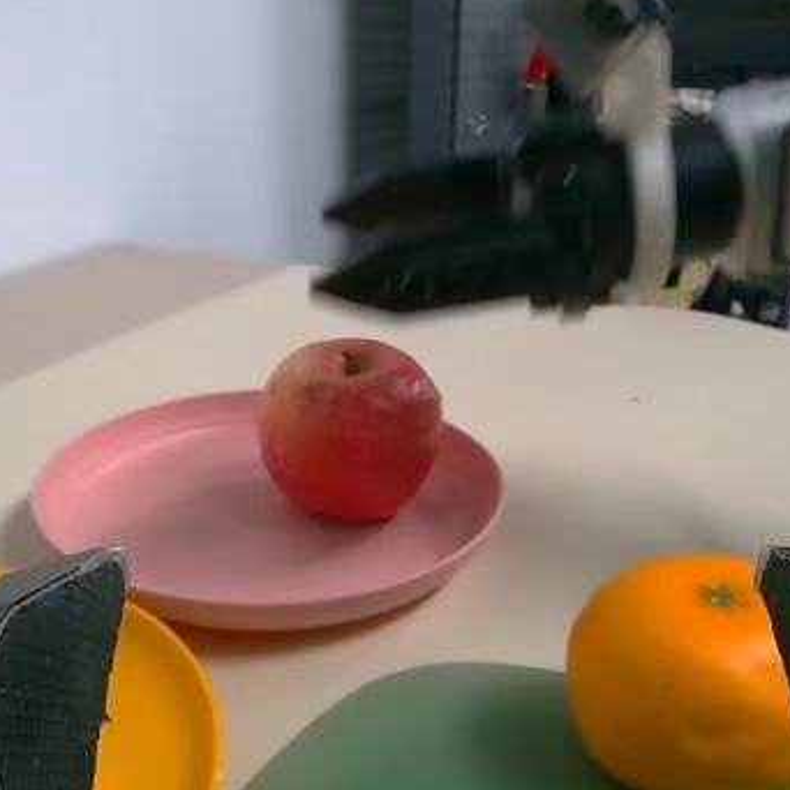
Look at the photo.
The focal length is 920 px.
- If a card slides sideways across the lens and the apple is still visible after the orange at (675, 680) is hidden, which side did the card come from, left or right?
- Right.
- Suppose the orange at (675, 680) and the apple were aligned directly in front of the lens, one behind the other. Which would hide the other, the apple or the orange at (675, 680)?
- The orange.
- Suppose the picture is mirrored top-to-bottom. Is the orange at (675, 680) then to the right or left of the apple?
- Right.
- Suppose the lens is sharp at the distance of the orange at (675, 680). Is the apple blurry from being behind the focus or in front of the focus?
- Behind the focus.
- Pulling the pink plate at (167, 483) toward the side edge of the photo it's closest to: left or right?
- Left.
